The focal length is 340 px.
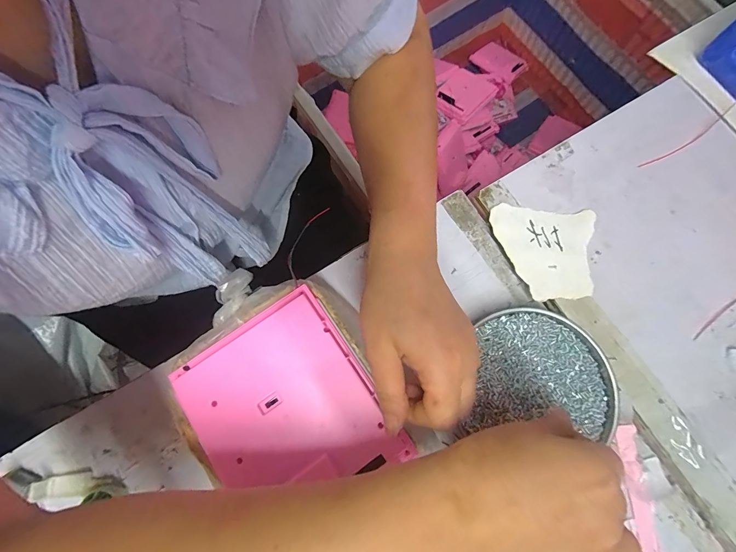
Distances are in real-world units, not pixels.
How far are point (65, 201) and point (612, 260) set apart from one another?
42.2cm

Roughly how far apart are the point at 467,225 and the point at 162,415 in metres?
0.340

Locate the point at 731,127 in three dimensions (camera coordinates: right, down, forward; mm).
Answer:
(375, -153, 355)

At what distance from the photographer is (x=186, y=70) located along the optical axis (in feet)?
0.640

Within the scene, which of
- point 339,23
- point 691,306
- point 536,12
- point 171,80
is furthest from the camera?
point 536,12

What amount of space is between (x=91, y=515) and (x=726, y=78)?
2.054 ft

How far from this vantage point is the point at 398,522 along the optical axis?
6.38 inches

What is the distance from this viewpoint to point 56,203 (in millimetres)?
196

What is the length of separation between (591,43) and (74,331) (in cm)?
149.2

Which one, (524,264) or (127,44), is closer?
(127,44)

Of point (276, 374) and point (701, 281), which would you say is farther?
point (701, 281)

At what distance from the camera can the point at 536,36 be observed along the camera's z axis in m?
1.060

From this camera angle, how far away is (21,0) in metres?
0.152

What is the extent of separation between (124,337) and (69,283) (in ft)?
0.906

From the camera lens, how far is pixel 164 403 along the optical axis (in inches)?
12.44

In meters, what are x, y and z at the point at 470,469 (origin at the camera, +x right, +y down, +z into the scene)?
(0.053, 0.101, 0.180)

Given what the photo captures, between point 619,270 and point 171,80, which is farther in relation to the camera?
point 619,270

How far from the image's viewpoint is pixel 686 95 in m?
0.369

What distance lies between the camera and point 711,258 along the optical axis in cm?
32.1

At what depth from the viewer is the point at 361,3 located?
232 millimetres

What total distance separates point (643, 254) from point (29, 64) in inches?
17.97

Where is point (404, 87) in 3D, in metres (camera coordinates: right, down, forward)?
(0.031, -0.156, 0.285)

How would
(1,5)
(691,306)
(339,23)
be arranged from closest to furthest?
(1,5), (339,23), (691,306)
